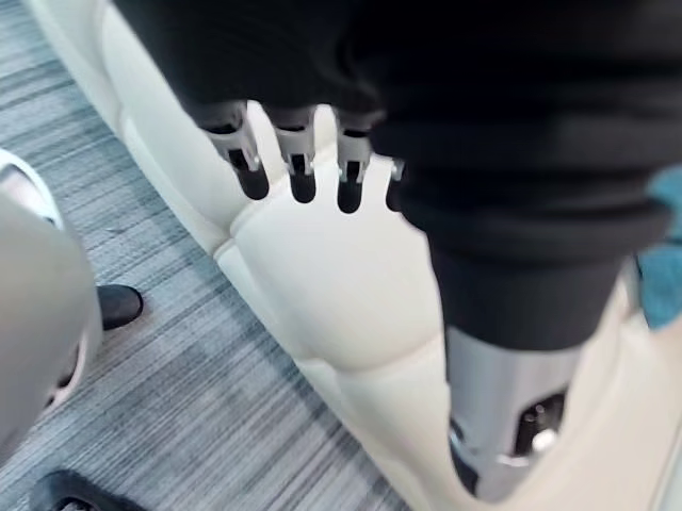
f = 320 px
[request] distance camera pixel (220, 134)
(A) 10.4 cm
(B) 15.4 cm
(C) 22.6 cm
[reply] (A)
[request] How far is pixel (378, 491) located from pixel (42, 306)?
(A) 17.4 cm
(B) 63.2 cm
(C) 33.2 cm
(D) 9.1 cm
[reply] (B)
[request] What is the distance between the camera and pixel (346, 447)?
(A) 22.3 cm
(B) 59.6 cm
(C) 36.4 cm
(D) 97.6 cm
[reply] (B)
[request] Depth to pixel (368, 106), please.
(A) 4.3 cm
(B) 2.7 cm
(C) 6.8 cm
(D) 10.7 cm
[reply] (C)
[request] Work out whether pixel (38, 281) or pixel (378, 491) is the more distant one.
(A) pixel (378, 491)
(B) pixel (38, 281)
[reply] (A)
